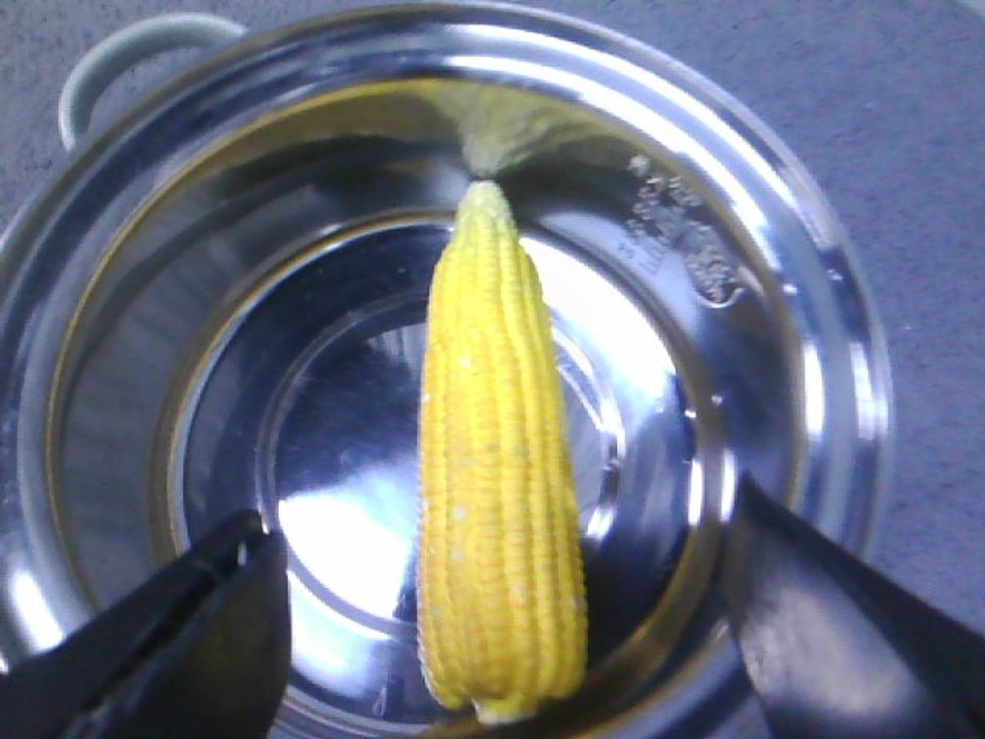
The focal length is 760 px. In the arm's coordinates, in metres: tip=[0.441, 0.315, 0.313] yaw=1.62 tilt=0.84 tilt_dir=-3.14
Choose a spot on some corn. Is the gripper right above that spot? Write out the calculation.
Corn: pixel (500, 578)
Going straight down, the gripper lands at: (490, 640)
Error right in the picture ≈ 0.004 m
Error up in the picture ≈ 0.016 m
Picture right, in the arm's axes = (cos(yaw), sin(yaw)) = (cos(1.62), sin(1.62)) = (-0.049, 0.999)
Picture up, in the arm's axes = (-sin(yaw), cos(yaw)) = (-0.999, -0.049)
Move = error right × picture right + error up × picture up = 0.004 × (-0.049, 0.999) + 0.016 × (-0.999, -0.049) = (-0.016, 0.003) m
Goal = tip + move = (0.441, 0.315) + (-0.016, 0.003) = (0.425, 0.318) m
Distance to move = √((-0.016)² + 0.003²) = 0.016 m
Lined up (within 0.02 m)? 0.016 < 0.02, so yes
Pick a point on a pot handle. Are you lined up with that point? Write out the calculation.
Pot handle: pixel (170, 31)
Going straight down, the gripper lands at: (490, 640)
Error right in the picture ≈ -0.101 m
Error up in the picture ≈ 0.180 m
Picture right, in the arm's axes = (cos(yaw), sin(yaw)) = (cos(1.62), sin(1.62)) = (-0.049, 0.999)
Picture up, in the arm's axes = (-sin(yaw), cos(yaw)) = (-0.999, -0.049)
Move = error right × picture right + error up × picture up = -0.101 × (-0.049, 0.999) + 0.180 × (-0.999, -0.049) = (-0.175, -0.110) m
Goal = tip + move = (0.441, 0.315) + (-0.175, -0.110) = (0.266, 0.205) m
Distance to move = √((-0.175)² + (-0.110)²) = 0.207 m
Lined up (within 0.02 m)? 0.207 ≥ 0.02, so no
